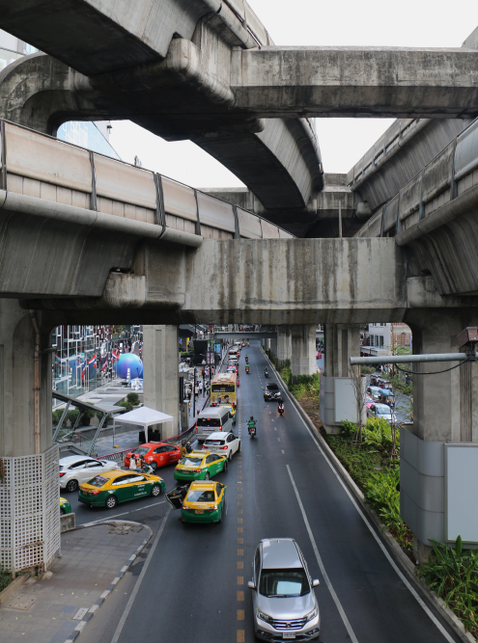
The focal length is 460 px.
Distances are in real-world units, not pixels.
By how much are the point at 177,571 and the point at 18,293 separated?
9366 millimetres

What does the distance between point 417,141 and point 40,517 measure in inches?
707

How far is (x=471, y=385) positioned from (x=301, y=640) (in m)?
7.27

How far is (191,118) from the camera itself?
12.2 m

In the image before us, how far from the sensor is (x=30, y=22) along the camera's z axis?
7926 mm

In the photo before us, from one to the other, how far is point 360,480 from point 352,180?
15331 millimetres

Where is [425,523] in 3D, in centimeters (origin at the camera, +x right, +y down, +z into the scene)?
(470, 511, 1164)

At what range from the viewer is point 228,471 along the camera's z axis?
23375 mm

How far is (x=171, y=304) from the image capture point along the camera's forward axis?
10844 millimetres

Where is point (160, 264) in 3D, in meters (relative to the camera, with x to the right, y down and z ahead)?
(-1.79, -1.31, 10.59)

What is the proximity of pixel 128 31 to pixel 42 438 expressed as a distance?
1032cm

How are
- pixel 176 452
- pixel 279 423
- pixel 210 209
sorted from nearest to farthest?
pixel 210 209, pixel 176 452, pixel 279 423

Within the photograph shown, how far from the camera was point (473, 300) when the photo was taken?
11.2 metres

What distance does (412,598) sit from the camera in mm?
11734

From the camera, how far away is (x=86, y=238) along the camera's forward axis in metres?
8.86

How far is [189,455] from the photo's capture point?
74.6 feet

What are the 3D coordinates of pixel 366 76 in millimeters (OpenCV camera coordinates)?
(3169, -6097, 11477)

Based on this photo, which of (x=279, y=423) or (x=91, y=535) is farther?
(x=279, y=423)

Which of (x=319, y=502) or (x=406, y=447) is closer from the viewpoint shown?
(x=406, y=447)

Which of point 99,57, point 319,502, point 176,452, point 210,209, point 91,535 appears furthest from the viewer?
point 176,452

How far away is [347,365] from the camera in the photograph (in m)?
30.2

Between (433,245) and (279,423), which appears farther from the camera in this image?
(279,423)

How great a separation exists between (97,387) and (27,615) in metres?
41.9
